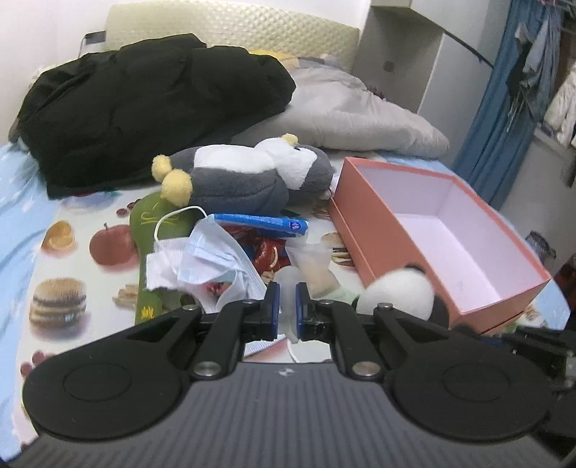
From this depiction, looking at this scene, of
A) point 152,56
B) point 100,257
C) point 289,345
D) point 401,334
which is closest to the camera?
point 401,334

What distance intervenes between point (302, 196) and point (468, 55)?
6.932 ft

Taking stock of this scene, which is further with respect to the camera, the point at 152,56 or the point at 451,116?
the point at 451,116

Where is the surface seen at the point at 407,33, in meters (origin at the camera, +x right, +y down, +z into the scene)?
(0.977, -1.569, 1.609)

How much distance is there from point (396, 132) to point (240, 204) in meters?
0.659

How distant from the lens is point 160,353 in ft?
0.203

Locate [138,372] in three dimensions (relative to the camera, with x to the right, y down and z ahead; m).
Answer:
(-0.037, 0.036, 0.052)

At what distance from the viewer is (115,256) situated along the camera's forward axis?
0.332 m

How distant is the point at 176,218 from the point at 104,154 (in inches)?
9.00

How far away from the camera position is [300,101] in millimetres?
748

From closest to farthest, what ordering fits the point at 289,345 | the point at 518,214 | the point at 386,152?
the point at 289,345 < the point at 386,152 < the point at 518,214

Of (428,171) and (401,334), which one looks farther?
(428,171)

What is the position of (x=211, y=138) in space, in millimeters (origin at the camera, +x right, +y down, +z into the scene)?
(-151, -174, 500)

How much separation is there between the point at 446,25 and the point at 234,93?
1.813 metres

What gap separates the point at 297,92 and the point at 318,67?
1.953ft

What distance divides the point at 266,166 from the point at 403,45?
212.7cm

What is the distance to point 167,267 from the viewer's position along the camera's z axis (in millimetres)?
286

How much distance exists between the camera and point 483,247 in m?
0.459

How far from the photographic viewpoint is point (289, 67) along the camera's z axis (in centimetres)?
124.8

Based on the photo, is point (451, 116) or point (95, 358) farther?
point (451, 116)

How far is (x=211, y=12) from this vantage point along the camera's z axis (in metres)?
1.309

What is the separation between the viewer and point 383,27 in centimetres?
160.0

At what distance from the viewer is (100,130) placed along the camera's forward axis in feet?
1.286
